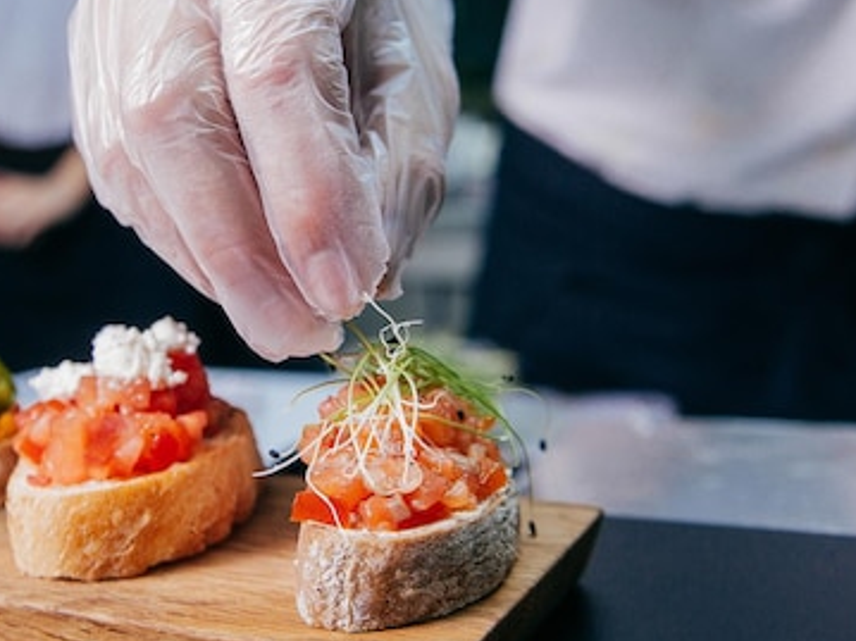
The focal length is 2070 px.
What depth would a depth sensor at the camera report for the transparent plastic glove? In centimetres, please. 58.2
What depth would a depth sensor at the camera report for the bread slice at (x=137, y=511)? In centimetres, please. 62.6
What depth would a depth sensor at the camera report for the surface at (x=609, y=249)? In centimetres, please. 96.0
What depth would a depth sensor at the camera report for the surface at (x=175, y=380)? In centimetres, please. 67.6
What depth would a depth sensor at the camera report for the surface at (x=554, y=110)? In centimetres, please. 95.8
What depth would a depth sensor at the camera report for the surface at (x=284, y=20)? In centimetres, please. 58.7
